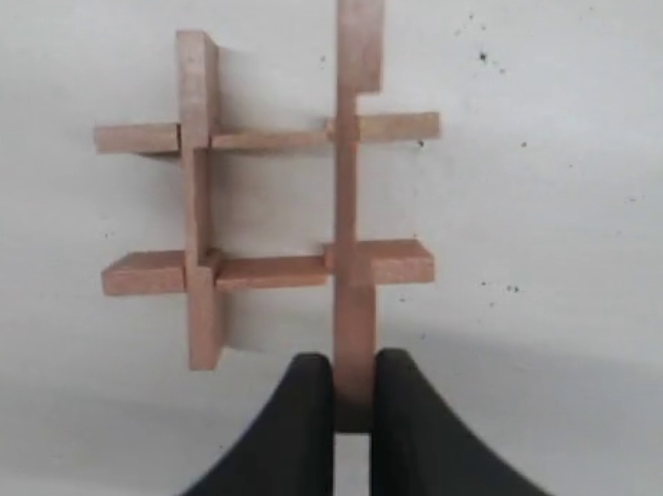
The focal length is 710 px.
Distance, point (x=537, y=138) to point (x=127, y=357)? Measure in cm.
approximately 12 centimetres
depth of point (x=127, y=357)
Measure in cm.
approximately 19 centimetres
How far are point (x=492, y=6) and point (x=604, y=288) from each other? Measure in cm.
approximately 8 centimetres
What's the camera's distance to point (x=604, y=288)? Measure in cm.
approximately 19 centimetres
